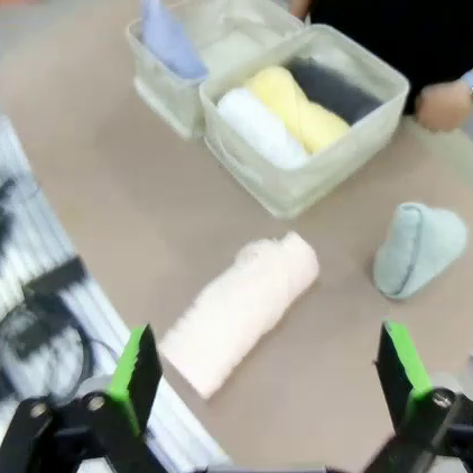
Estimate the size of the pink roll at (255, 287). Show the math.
Actual size ≈ 24.2 cm
Endpoints: (180, 374), (301, 237)
Size in pixels = √((301 − 180)² + (374 − 237)²) = 183 px
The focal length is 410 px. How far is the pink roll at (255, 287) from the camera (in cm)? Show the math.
Distance = focal length × actual size ÷ size in pixels = 410 × 24.2 ÷ 183 = 54.2 cm
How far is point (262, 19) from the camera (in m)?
0.797
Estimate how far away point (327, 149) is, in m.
0.541
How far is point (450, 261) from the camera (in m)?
0.599
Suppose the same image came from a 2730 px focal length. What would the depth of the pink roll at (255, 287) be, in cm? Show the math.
Distance = focal length × actual size ÷ size in pixels = 2730 × 24.2 ÷ 183 = 361.0 cm
